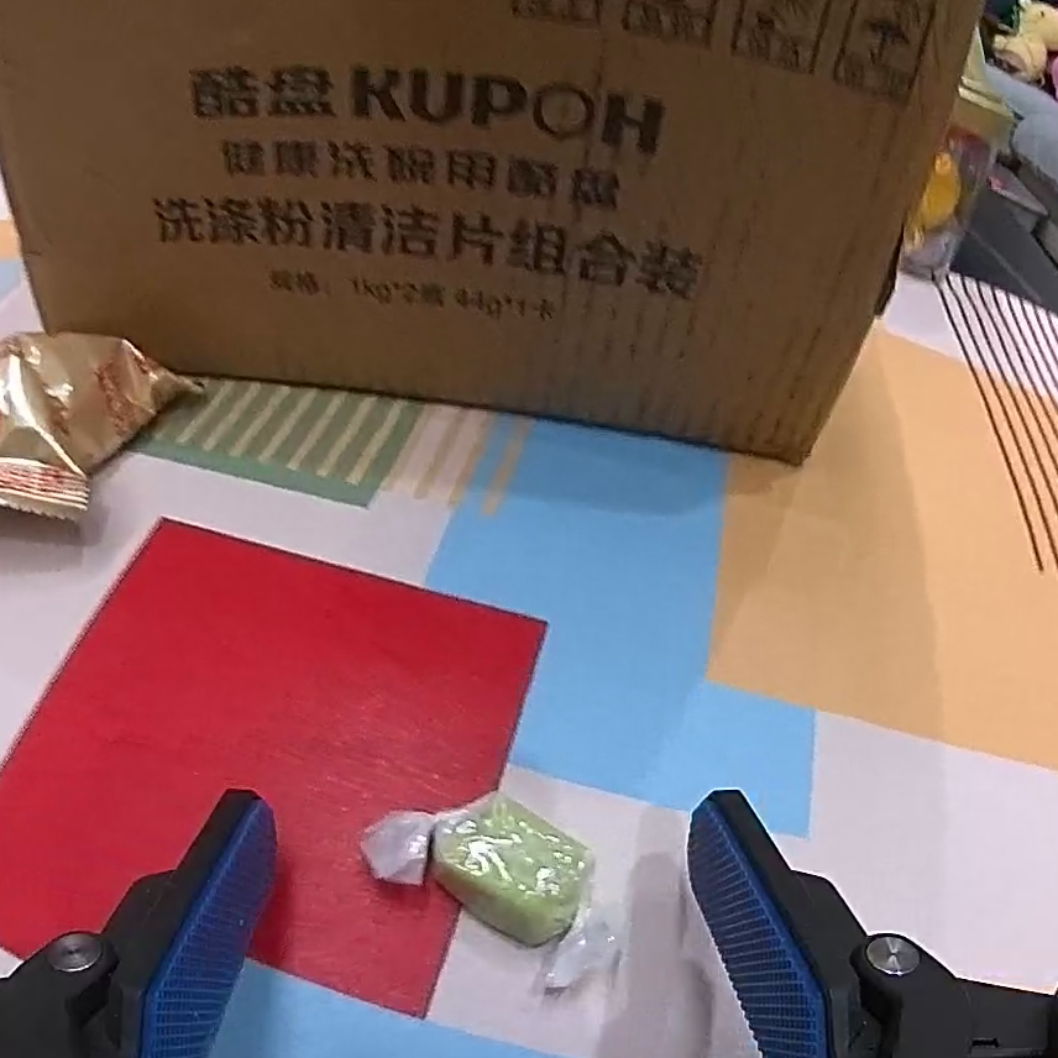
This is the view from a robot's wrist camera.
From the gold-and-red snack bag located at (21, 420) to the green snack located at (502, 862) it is 143 mm.
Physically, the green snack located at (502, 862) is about 28 mm in length.
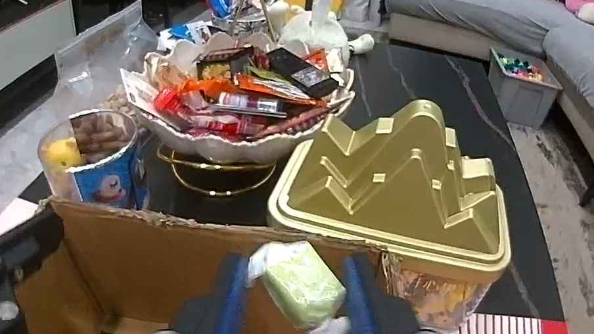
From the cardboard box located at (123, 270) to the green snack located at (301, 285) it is 211 mm.
